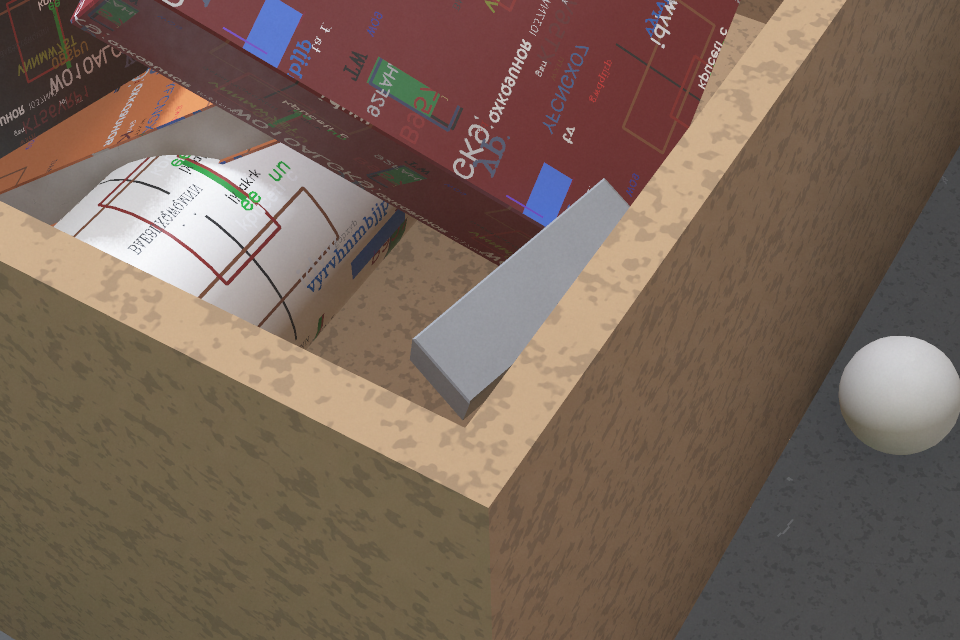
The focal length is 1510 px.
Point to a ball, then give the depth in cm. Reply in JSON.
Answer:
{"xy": [900, 395], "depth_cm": 48.4}

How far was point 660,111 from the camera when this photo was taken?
17.44 inches

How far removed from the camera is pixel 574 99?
0.43 metres

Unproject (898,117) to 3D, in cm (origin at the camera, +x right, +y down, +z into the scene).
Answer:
(12.4, -6.0, 44.6)

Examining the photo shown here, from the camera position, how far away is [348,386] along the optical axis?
0.26 meters

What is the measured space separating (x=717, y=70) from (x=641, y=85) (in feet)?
0.67

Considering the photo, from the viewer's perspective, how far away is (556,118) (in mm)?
426

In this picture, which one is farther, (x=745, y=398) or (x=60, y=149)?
(x=60, y=149)

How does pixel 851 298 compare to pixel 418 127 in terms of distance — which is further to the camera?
pixel 851 298

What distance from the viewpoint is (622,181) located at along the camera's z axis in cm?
43.6

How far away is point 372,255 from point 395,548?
253 millimetres

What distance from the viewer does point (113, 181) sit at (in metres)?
0.48

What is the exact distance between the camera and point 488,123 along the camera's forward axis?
0.42m

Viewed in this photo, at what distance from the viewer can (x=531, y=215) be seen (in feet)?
1.39

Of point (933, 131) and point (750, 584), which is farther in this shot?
point (933, 131)

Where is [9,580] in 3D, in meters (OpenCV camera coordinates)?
(-0.134, 0.074, 0.430)

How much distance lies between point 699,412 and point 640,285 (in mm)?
97

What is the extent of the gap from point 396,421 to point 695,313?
0.288ft
